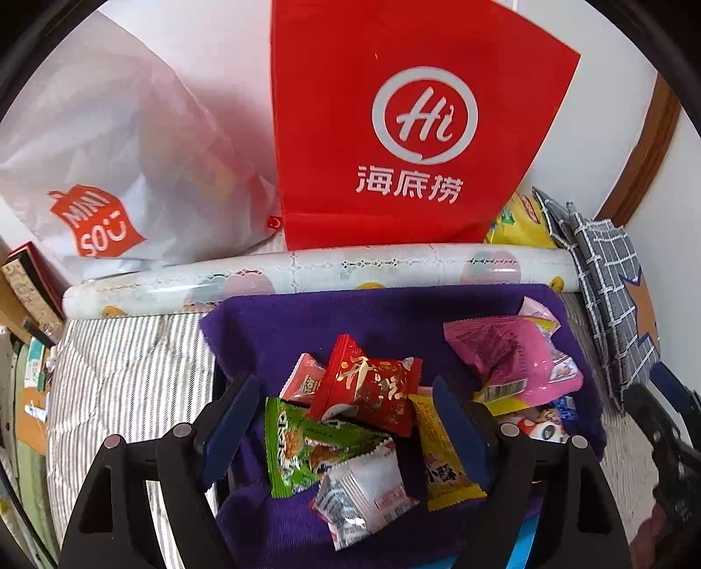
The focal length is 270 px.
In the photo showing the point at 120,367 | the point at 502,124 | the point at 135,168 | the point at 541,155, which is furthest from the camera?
the point at 541,155

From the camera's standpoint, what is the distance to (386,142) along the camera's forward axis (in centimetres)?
17.7

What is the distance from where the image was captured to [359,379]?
0.498 ft

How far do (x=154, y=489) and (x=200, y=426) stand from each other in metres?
0.168

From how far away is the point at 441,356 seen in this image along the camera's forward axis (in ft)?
0.716

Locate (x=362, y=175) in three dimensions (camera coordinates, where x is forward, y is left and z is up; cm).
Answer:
(20.3, -1.4, 10.6)

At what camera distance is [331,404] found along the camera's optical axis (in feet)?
0.485

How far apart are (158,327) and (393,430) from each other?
22.7cm

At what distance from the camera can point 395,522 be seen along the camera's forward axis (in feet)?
0.466

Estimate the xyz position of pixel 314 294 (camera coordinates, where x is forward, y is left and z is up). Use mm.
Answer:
(206, 24, 8)

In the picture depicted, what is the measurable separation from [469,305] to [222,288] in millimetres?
214

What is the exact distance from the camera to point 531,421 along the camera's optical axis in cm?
14.6

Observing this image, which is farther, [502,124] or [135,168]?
[502,124]

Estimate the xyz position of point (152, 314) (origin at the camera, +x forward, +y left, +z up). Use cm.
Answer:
(20.7, 18.3, -1.0)

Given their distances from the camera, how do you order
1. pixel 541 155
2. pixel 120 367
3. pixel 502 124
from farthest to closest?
1. pixel 541 155
2. pixel 120 367
3. pixel 502 124

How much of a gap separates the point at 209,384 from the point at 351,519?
149 mm

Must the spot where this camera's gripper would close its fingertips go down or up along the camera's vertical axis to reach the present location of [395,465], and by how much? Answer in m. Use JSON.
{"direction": "down", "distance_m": 0.061}

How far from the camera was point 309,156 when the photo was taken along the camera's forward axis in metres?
0.185

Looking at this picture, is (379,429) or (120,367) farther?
(120,367)

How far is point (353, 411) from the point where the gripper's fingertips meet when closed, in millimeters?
33

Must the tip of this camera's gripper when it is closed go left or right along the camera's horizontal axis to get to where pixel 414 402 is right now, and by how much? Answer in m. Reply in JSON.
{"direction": "right", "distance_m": 0.046}

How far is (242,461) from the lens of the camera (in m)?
0.151

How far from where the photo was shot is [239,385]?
95 millimetres

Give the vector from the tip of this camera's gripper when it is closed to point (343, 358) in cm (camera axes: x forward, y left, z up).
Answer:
(3.1, 0.1, 0.2)

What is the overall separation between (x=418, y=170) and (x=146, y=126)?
20.9cm

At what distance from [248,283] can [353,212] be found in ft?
0.371
